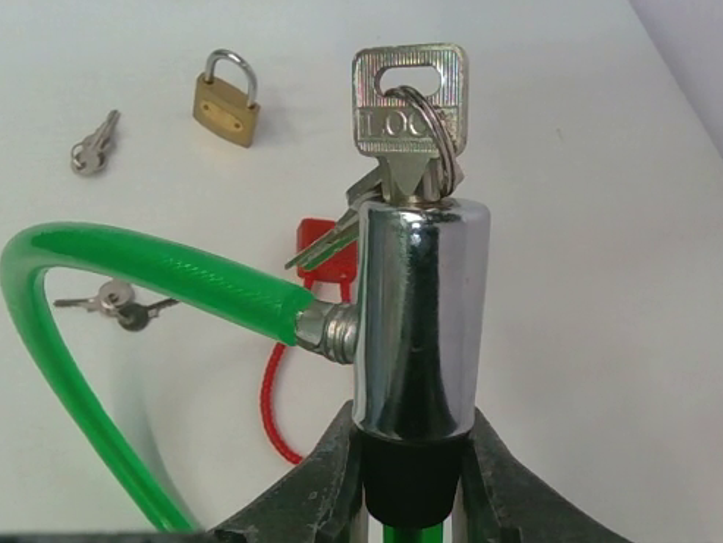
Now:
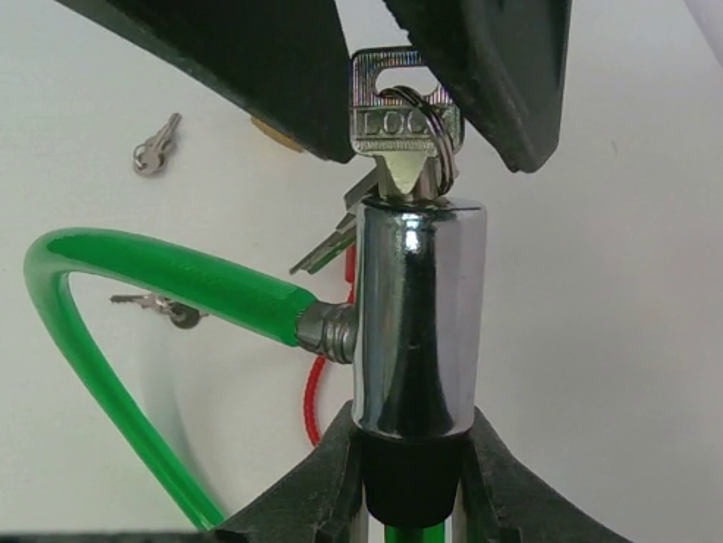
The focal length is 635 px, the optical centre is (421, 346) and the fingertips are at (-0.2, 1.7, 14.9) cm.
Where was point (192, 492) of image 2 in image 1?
[158, 498]
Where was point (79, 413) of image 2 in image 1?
[29, 422]
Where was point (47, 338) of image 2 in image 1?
[15, 339]
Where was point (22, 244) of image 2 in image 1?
out of view
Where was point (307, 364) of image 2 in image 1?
[261, 364]
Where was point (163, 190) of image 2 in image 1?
[103, 189]
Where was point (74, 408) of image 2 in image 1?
[22, 418]
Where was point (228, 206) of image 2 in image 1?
[171, 204]
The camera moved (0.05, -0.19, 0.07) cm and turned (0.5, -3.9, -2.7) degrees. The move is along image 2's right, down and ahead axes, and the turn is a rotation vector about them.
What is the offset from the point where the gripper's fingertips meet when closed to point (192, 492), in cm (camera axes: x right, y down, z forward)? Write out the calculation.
In image 1: (158, 498)
Lens distortion: small
With the camera's turn undone = (158, 498) rotated by (-0.5, 3.9, 2.7) degrees = (200, 489)
Shift in x = 200 − 192 = 8 px, too small to triangulate
Depth by eye ≈ 28.0 cm
Right of the camera = (x − centre x) × depth / focal length = (192 − 421) × 28.0 / 635 = -10.1 cm
Down from the camera = (y − centre y) × depth / focal length = (492 − 346) × 28.0 / 635 = 6.4 cm
Offset = (right, down, depth) − fingertips = (-10.1, 6.4, 28.0) − (-0.2, 1.7, 14.9) = (-9.9, 4.7, 13.1) cm
Between the fingers? no
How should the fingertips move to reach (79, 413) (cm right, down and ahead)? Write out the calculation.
In image 1: (29, 422)
Lens distortion: small
With the camera's turn undone = (29, 422) rotated by (-0.5, 3.9, 2.7) degrees = (83, 408)
Shift in y = 408 − 413 = -5 px, too small to triangulate
Depth by eye ≈ 29.1 cm
Right of the camera = (x − centre x) × depth / focal length = (79 − 421) × 29.1 / 635 = -15.7 cm
Down from the camera = (y − centre y) × depth / focal length = (413 − 346) × 29.1 / 635 = 3.1 cm
Offset = (right, down, depth) − fingertips = (-15.7, 3.1, 29.1) − (-0.2, 1.7, 14.9) = (-15.5, 1.4, 14.2) cm
Between the fingers? no
